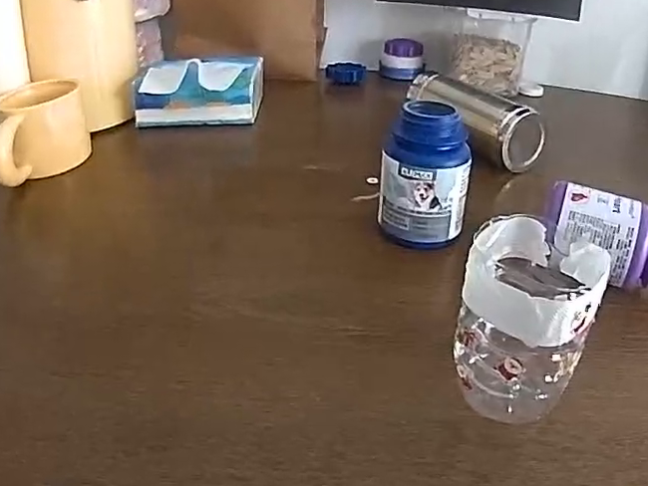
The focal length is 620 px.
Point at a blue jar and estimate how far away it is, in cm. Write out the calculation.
Position in the image: (423, 175)
Edge pixels: (418, 249), (431, 101)
Size in the image = sqrt((431 - 418)^2 + (249 - 101)^2) = 149 px
Real size ≈ 10.5 cm
Depth = focal length * real size / size in the image = 620 * 10.5 / 149 = 43.7 cm
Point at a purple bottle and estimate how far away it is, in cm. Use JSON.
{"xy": [620, 235], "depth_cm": 37.9}
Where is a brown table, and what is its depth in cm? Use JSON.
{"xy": [132, 384], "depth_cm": 32.1}
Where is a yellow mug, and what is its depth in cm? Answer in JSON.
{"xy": [39, 130], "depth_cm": 49.3}
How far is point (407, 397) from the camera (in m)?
0.327
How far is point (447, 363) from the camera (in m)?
0.349
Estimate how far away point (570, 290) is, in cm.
26.0
